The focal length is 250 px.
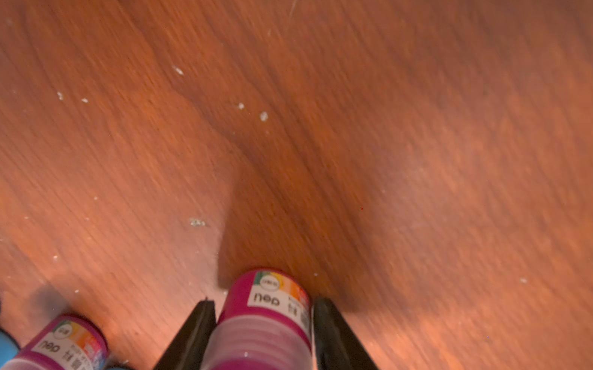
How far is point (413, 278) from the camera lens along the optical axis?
0.094 meters

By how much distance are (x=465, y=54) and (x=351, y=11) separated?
0.032 metres

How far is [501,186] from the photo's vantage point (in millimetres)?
82

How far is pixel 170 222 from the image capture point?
3.62 inches

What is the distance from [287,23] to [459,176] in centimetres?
6.6

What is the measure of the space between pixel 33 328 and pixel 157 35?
151 millimetres

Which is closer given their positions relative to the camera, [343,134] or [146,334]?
[343,134]

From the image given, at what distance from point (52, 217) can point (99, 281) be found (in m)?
0.032

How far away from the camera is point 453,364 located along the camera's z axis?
105mm

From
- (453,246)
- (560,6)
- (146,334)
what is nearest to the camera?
(560,6)

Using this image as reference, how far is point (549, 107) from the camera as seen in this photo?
0.244 ft

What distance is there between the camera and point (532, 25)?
2.69 inches

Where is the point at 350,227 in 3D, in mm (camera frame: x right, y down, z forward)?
(18, 13, 89)

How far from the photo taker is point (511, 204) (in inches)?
3.30

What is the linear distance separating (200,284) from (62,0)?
0.337 ft

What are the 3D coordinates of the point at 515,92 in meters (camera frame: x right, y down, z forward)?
(0.058, -0.023, 0.074)

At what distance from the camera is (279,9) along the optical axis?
0.068 meters

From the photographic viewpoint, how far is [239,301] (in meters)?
0.088

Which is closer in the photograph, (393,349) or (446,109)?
(446,109)

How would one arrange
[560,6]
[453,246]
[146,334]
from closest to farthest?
[560,6] → [453,246] → [146,334]

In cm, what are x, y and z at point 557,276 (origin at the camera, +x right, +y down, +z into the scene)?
(8.2, 2.7, 9.1)
